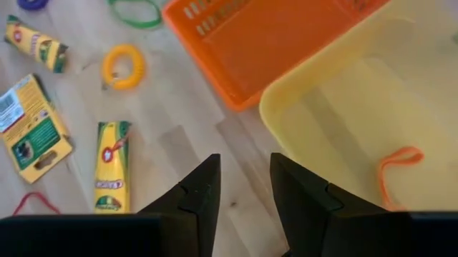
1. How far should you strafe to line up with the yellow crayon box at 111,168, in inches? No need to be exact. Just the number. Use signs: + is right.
-5
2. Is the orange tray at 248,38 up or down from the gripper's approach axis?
up
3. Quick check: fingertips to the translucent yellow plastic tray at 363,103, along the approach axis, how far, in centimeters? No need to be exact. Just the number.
10
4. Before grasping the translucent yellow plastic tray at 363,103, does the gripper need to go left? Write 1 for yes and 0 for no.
0
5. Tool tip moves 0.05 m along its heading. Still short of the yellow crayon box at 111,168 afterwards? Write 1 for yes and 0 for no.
1
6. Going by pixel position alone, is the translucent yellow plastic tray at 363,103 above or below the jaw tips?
above
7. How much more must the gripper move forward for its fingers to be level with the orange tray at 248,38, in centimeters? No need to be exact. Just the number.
15
